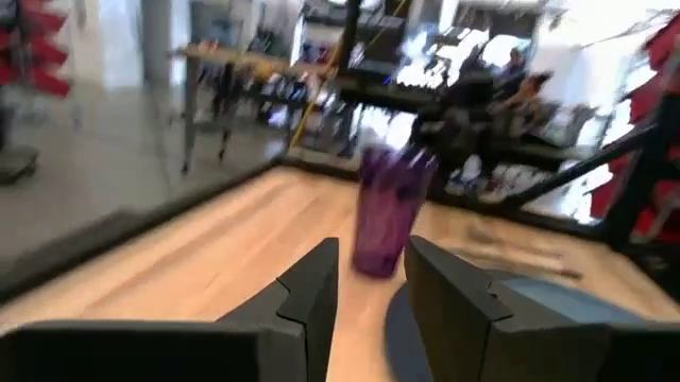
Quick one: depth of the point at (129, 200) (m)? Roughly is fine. 2.34
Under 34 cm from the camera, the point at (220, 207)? No.
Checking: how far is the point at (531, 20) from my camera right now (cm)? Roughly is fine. 372
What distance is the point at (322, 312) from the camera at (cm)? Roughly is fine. 7
